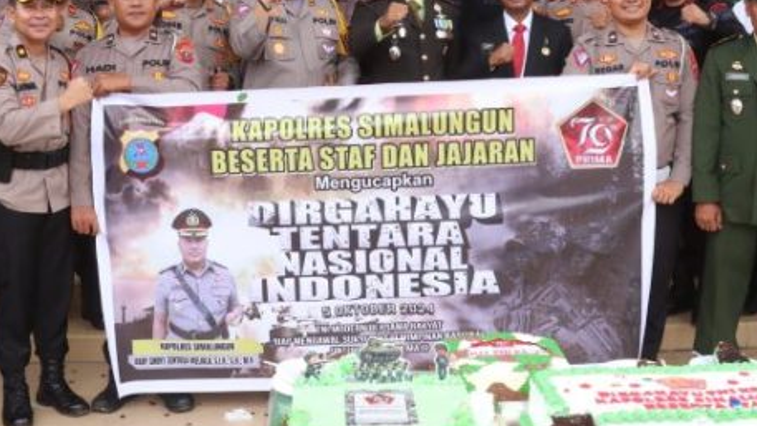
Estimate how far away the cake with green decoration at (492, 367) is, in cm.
318.1
